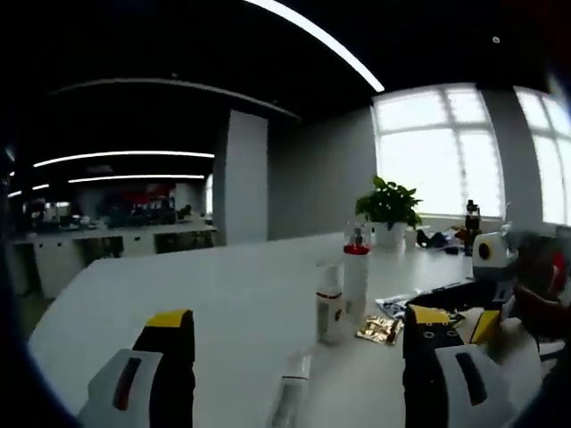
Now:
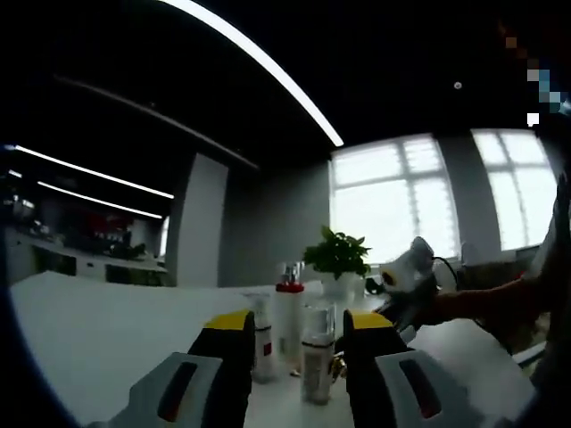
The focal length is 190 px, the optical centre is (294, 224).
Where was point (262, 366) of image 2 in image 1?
[332, 331]
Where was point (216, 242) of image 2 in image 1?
[263, 194]
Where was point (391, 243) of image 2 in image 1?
[438, 193]
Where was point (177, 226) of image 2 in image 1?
[221, 185]
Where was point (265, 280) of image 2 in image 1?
[315, 227]
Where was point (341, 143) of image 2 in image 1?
[382, 88]
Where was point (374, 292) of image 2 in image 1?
[424, 245]
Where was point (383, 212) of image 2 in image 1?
[430, 161]
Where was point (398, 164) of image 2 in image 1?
[442, 112]
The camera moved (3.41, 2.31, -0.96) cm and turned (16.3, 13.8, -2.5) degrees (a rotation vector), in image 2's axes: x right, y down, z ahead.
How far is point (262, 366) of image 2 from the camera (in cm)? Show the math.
Same point in image 1: (332, 331)
Lens distortion: too large to triangulate
Estimated depth: about 18.5 cm
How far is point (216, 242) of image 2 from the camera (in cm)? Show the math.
Same point in image 1: (263, 194)
Lens distortion: too large to triangulate
Estimated depth: about 287.9 cm
